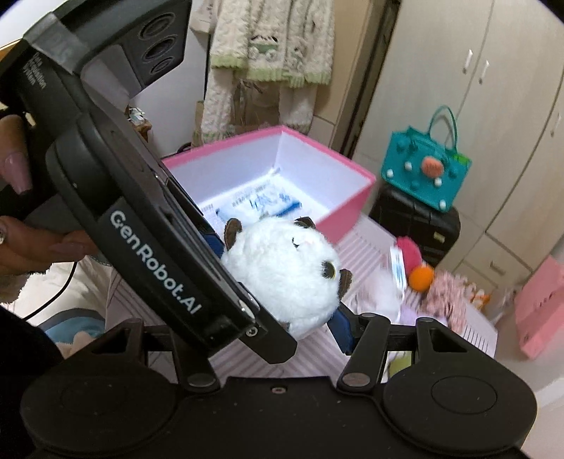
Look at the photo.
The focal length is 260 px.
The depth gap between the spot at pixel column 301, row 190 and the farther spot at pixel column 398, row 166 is 33.6 centimetres.
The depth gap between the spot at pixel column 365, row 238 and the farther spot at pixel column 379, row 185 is 63.6 centimetres.
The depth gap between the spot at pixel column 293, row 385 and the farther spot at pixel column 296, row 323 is 6.4 centimetres.
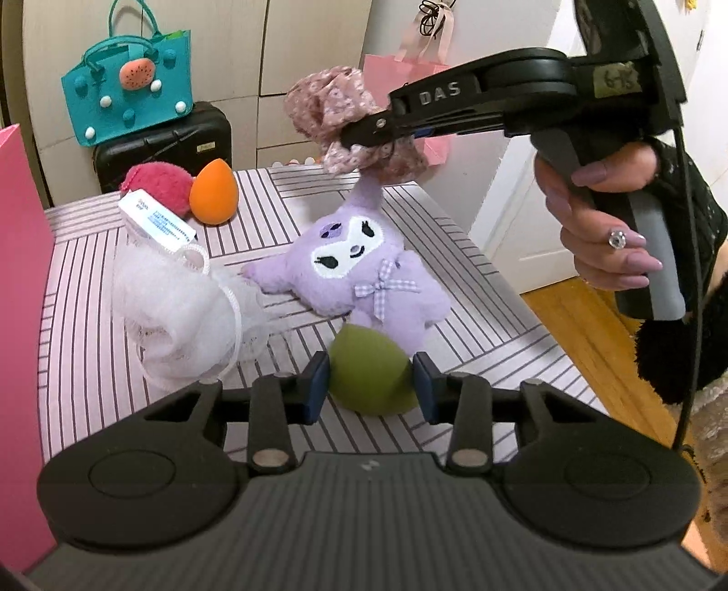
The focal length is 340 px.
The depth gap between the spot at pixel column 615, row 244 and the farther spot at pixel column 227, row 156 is 61.6 centimetres.
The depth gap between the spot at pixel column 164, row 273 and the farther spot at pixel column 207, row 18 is 45.6 centimetres.
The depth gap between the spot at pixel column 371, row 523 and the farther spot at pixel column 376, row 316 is 13.6 centimetres.
